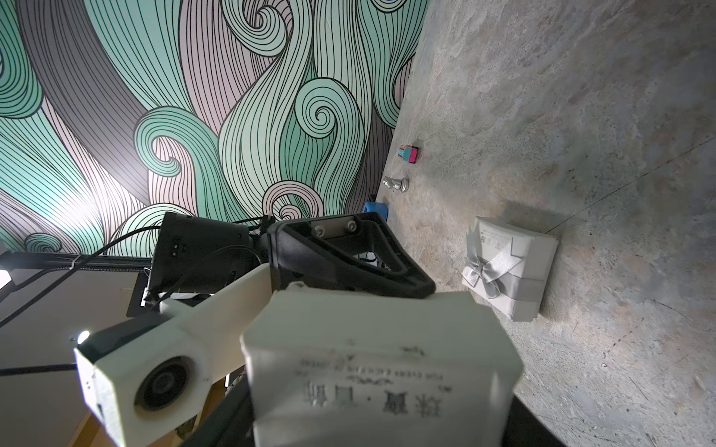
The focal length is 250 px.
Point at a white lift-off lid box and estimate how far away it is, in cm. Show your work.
Location: (369, 370)
Opposite edges: (246, 365), (522, 365)
Span in the image = 522 − 246 = 276 px
Real span ≈ 7.0 cm
Depth = focal length × real span ÷ span in the image = 250 × 7.0 ÷ 276 = 6.3 cm
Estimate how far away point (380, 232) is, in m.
0.146
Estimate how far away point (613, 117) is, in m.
0.194
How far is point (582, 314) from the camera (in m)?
0.200
